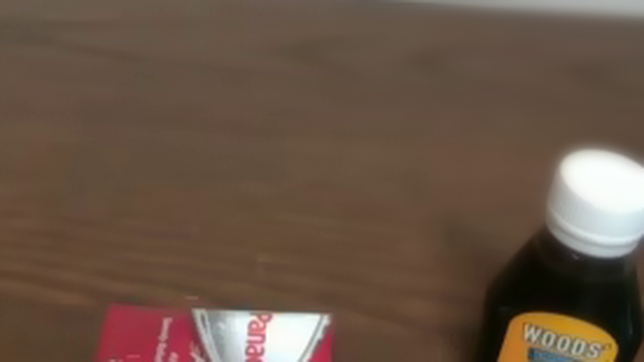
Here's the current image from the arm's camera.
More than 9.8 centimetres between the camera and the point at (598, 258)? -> yep
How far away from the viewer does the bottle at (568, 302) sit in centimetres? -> 25.1 centimetres
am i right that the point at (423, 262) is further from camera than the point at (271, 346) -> yep
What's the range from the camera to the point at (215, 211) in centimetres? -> 38.8 centimetres
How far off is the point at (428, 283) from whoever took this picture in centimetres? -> 35.7 centimetres
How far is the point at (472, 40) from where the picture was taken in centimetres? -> 56.0 centimetres
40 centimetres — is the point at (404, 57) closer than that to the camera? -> nope
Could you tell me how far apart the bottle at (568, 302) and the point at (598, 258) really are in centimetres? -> 1.9 centimetres
